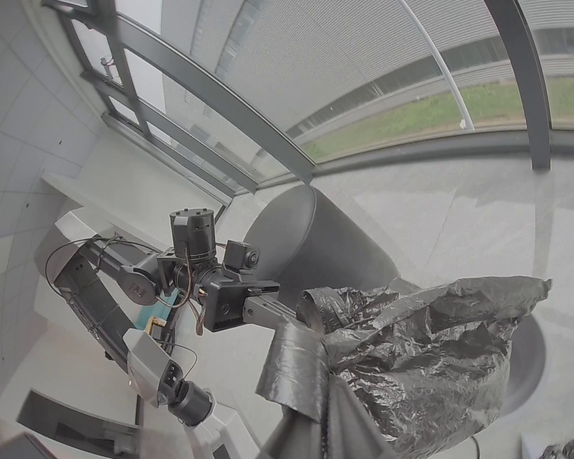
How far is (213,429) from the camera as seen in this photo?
32.7 centimetres

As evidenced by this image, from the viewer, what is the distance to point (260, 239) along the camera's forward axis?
548mm

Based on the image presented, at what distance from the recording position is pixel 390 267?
549 mm

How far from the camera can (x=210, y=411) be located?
1.169 ft

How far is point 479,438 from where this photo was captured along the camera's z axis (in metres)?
0.215

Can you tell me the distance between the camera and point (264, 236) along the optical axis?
0.537 m

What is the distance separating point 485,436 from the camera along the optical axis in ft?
0.679

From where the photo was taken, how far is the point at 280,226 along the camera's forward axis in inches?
19.59
